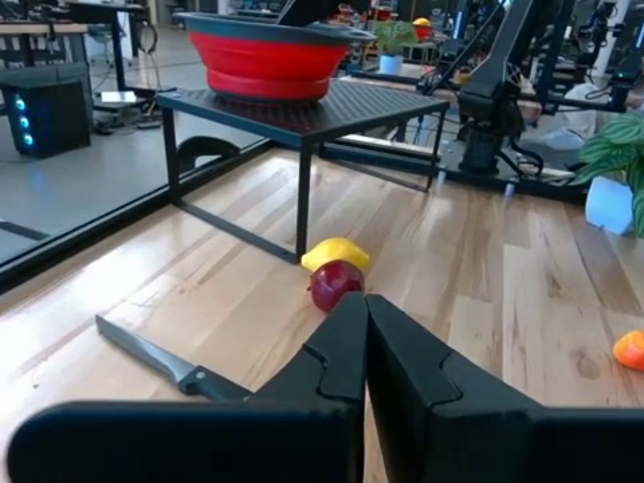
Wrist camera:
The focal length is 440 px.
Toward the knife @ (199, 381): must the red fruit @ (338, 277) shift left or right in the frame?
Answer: left
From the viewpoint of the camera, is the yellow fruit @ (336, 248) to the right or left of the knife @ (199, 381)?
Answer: right
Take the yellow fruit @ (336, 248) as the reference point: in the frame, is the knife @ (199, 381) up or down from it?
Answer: down
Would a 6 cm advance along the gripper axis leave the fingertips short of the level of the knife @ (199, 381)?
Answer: yes
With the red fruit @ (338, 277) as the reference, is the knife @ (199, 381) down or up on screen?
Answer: down
